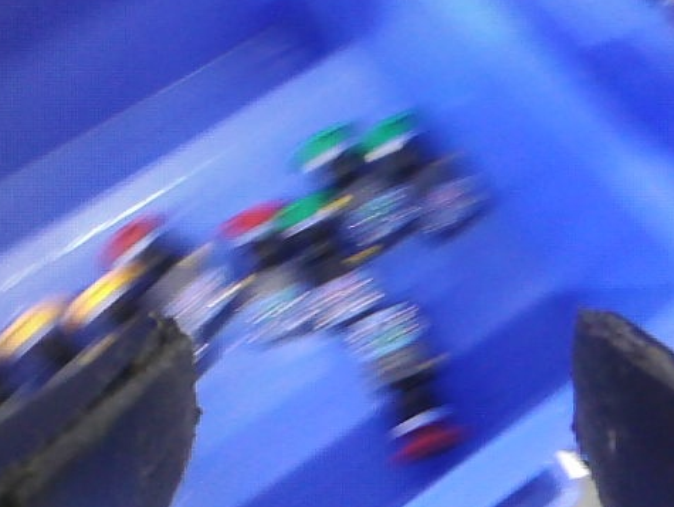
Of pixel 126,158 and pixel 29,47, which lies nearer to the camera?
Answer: Pixel 29,47
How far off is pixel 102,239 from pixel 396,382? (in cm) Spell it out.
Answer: Twenty centimetres
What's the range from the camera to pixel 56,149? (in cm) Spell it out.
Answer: Forty-six centimetres
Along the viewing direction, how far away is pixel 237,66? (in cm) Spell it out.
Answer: Forty-seven centimetres
